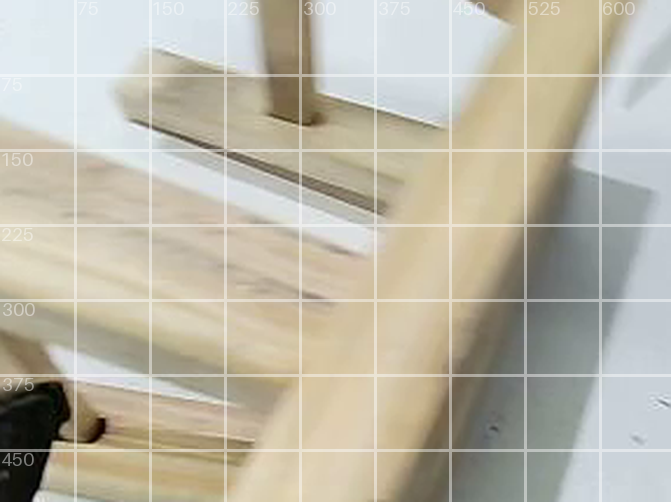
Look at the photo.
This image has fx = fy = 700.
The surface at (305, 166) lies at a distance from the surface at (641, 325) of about 15 cm.
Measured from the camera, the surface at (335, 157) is 30 cm away.
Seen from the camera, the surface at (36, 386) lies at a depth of 10 cm.
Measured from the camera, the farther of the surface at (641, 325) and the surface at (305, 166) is the surface at (305, 166).
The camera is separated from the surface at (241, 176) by 32 cm.
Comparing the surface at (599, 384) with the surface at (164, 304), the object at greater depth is the surface at (599, 384).
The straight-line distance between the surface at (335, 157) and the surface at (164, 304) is 19 cm.
